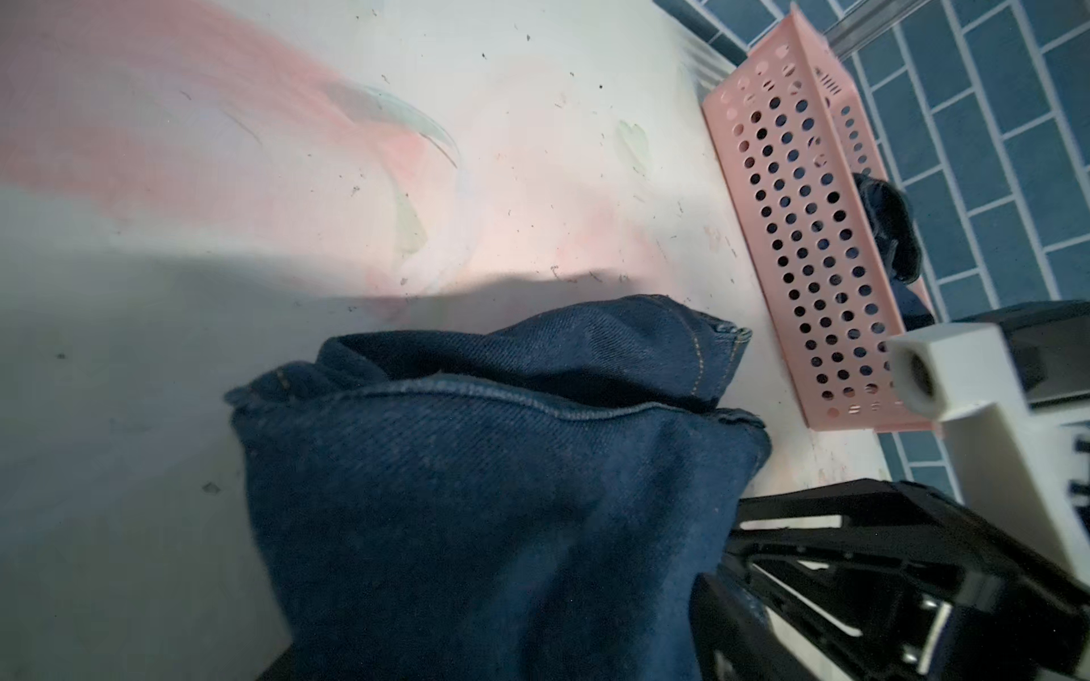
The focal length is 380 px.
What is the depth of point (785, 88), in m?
0.310
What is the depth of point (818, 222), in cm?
32.0
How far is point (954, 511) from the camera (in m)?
0.158
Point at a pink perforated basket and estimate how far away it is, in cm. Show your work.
Location: (785, 114)
Opposite edges: (761, 41), (889, 429)
Size in pixels = √((889 - 761)² + (429 - 41)²) = 409 px
Real size ≈ 31.7 cm
Depth = focal length · real size / size in pixels = 380 · 31.7 / 409 = 29.5 cm
